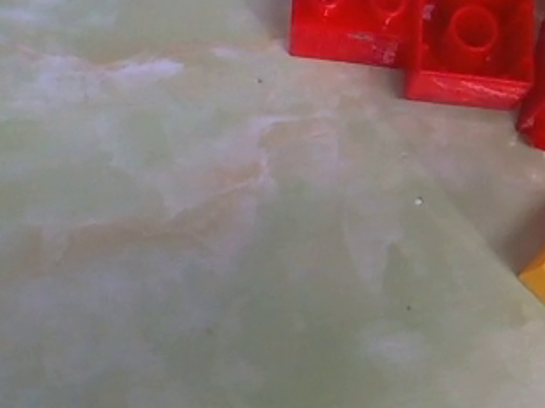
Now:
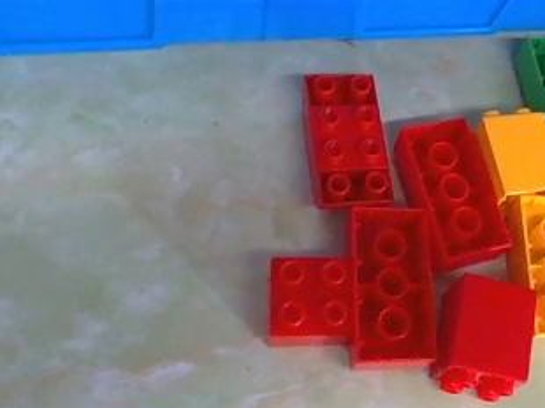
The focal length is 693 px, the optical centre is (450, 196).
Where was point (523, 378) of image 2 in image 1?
out of view
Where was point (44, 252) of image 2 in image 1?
out of view
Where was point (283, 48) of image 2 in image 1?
out of view
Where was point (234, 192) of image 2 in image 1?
out of view
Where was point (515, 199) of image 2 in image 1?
out of view
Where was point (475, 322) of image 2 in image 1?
out of view
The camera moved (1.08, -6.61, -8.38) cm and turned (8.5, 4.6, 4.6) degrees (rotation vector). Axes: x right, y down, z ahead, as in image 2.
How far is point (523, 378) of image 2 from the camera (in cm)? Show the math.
Same point in image 1: out of view, so can't triangulate
Estimated depth ≈ 26.6 cm
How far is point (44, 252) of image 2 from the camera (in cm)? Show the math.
Same point in image 1: out of view, so can't triangulate
Estimated depth ≈ 26.4 cm
